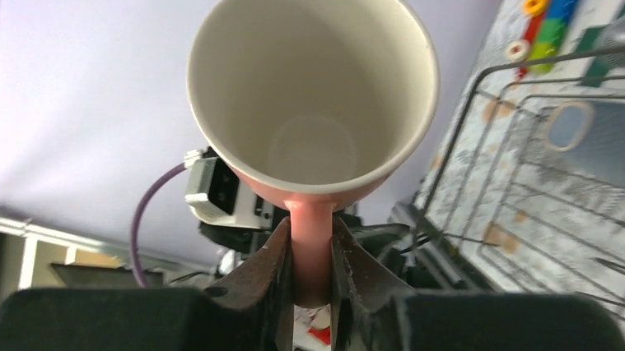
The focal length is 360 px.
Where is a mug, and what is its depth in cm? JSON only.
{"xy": [314, 77], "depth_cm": 15.6}
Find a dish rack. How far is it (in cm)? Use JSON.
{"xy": [554, 230], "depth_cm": 40.7}
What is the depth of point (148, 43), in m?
0.71
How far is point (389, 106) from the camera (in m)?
0.14
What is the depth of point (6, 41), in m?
0.69
